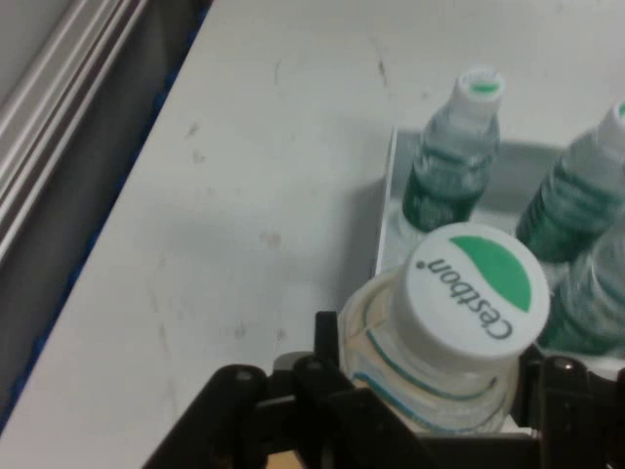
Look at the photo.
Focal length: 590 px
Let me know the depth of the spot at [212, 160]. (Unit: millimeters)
590 mm from the camera.

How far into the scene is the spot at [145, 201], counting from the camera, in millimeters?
About 566 mm from the camera.

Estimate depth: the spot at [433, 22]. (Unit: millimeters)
Roughly 690 mm from the viewpoint.

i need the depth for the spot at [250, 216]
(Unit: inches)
It's roughly 21.9 in from the lens.

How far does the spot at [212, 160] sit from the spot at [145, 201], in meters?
I'd say 0.077 m.

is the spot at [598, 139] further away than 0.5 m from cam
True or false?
False.

